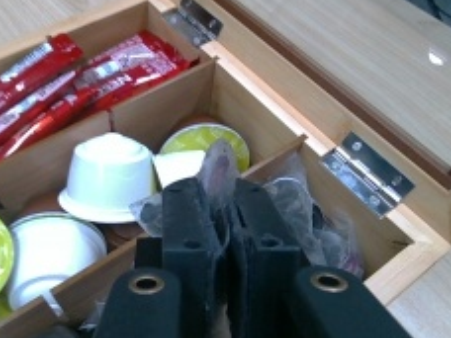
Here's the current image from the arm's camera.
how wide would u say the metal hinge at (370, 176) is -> 2.0 cm
